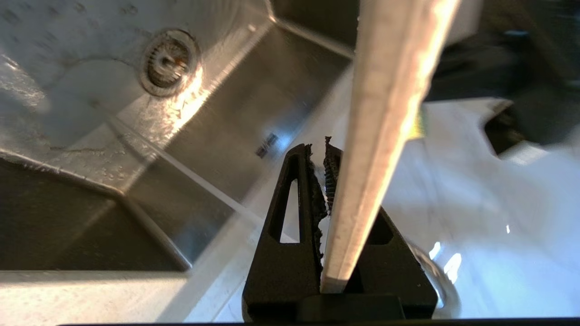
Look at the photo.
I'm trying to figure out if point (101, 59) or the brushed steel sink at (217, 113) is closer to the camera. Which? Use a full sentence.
Comparing point (101, 59) with the brushed steel sink at (217, 113), the nearer to the camera is point (101, 59).
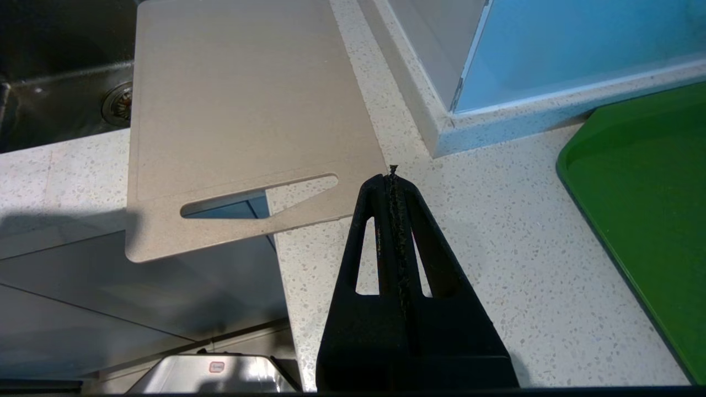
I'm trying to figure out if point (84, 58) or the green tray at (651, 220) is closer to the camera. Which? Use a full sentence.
Comparing point (84, 58) with the green tray at (651, 220), the nearer to the camera is the green tray at (651, 220).
